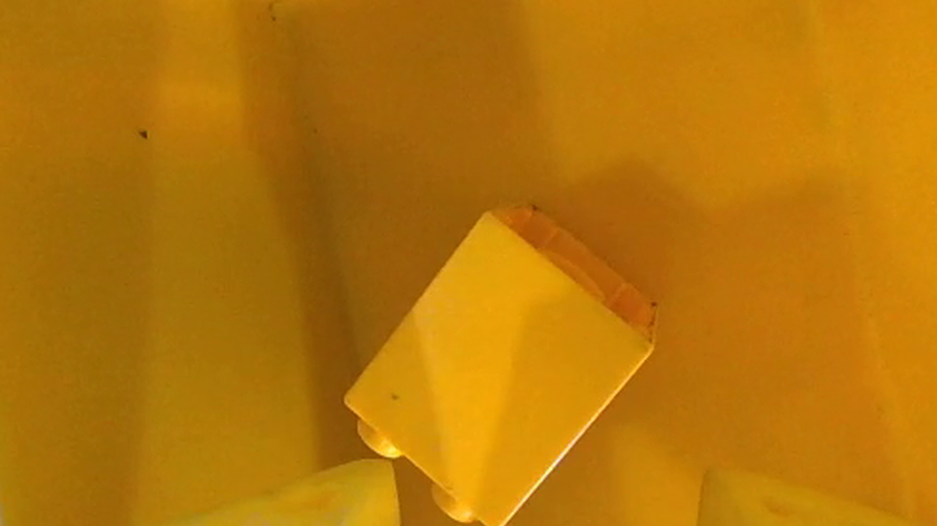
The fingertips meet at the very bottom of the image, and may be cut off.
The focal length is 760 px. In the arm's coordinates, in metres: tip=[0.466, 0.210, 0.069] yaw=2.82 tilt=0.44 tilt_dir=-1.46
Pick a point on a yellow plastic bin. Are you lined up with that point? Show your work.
Yellow plastic bin: pixel (794, 20)
Going straight down, the gripper lands at: (575, 449)
Gap right in the picture ~ 0.035 m
Gap up in the picture ~ 0.069 m
Picture right, in the arm's axes = (cos(yaw), sin(yaw)) = (cos(2.82), sin(2.82)) = (-0.949, 0.316)
Picture up, in the arm's axes = (-sin(yaw), cos(yaw)) = (-0.316, -0.949)
Move = gap right * picture right + gap up * picture up = 0.035 * (-0.949, 0.316) + 0.069 * (-0.316, -0.949) = (-0.055, -0.054) m
New position = tip + move = (0.466, 0.210) + (-0.055, -0.054) = (0.411, 0.156) m
Length of the move = sqrt((-0.055)**2 + (-0.054)**2) = 0.077 m
Lined up (within 0.02 m)? 0.077 >= 0.02, so no
